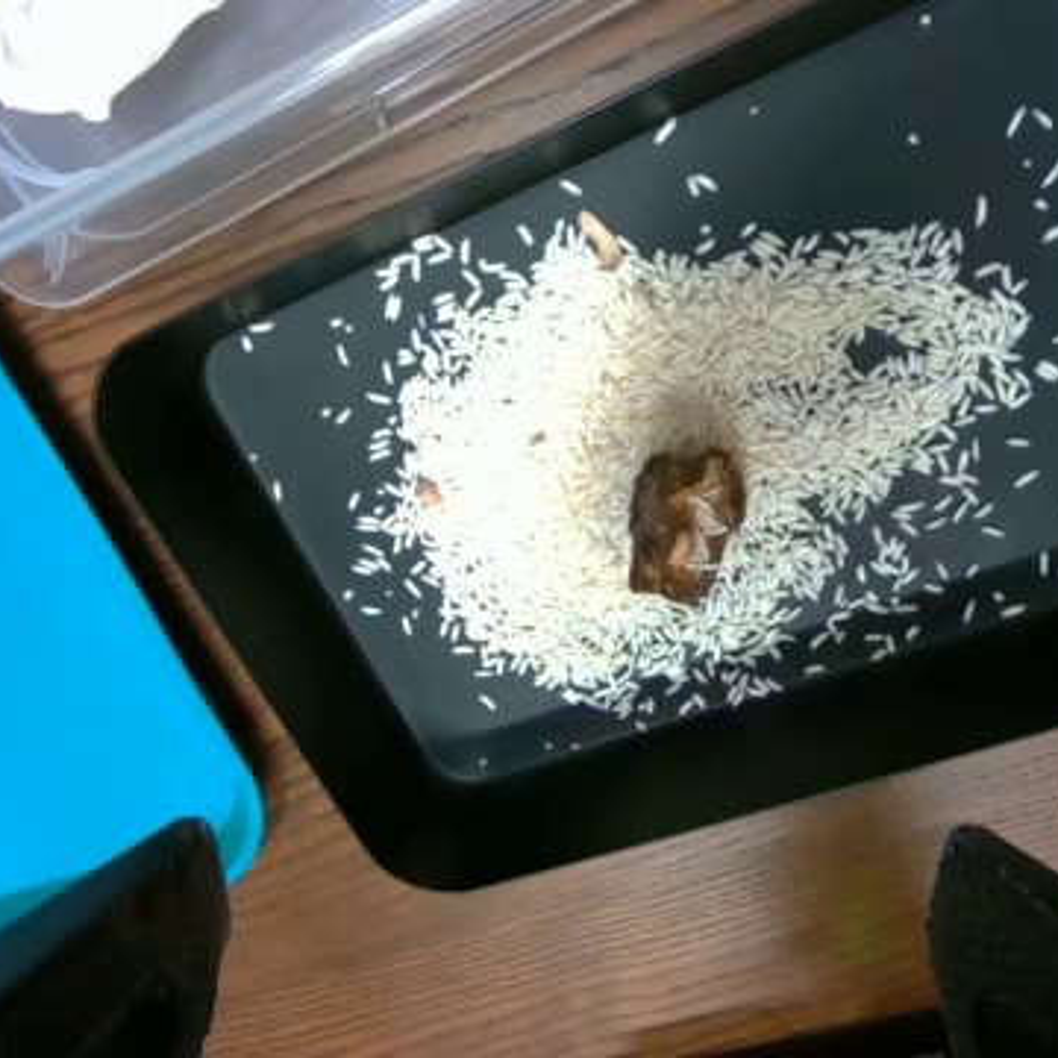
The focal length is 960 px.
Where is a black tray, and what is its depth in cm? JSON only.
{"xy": [486, 794], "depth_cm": 32.2}
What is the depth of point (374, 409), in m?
0.273
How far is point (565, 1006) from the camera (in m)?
0.366
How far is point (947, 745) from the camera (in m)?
0.266
